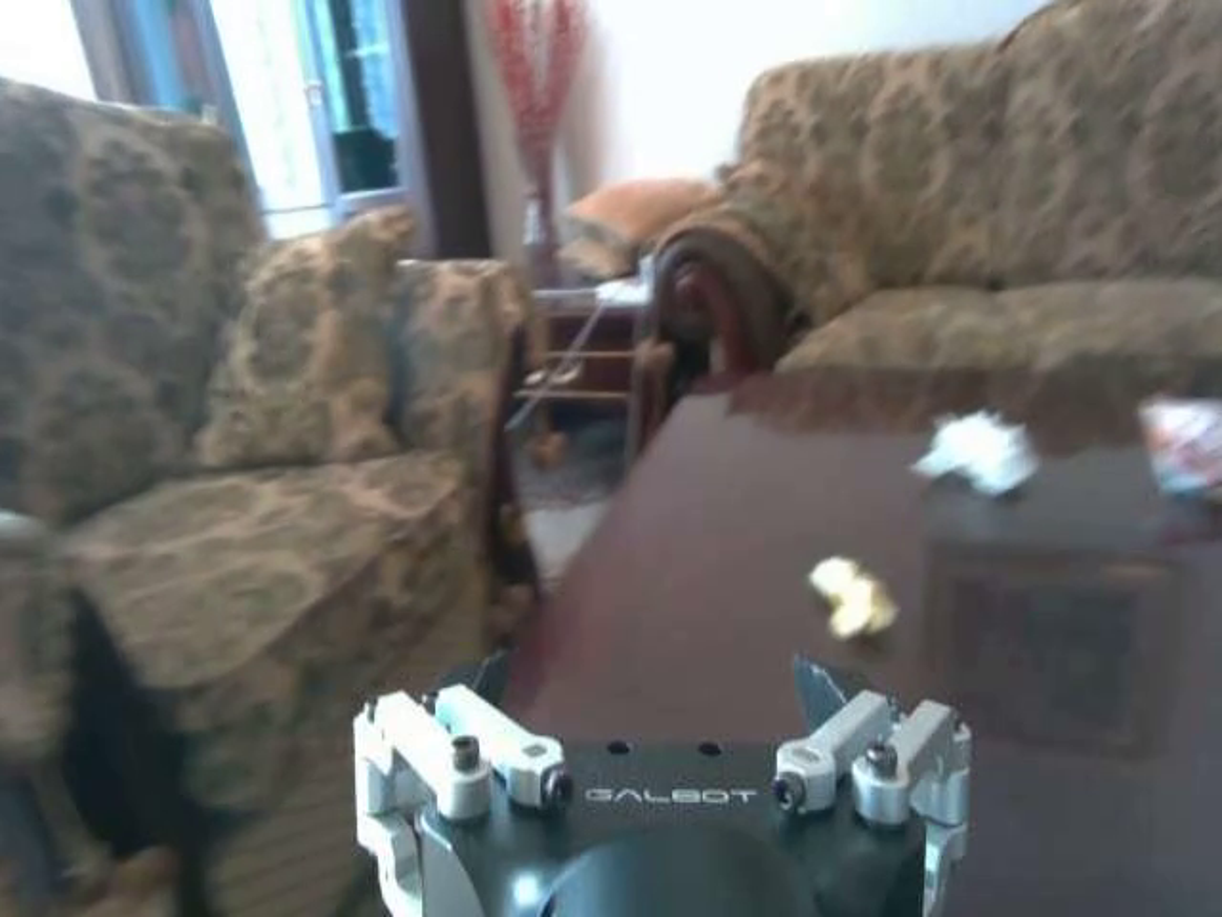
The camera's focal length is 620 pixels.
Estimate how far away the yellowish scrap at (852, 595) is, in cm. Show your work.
Physical size ≈ 4.6 cm
Opposite edges: (828, 605), (881, 584)
Size in the image = √((881 - 828)² + (605 - 584)²) = 57 px
Depth = focal length × physical size / size in the image = 620 × 4.6 / 57 = 50.0 cm
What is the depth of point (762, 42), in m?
2.11
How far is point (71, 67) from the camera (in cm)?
256.8
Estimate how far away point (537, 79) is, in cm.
229.5
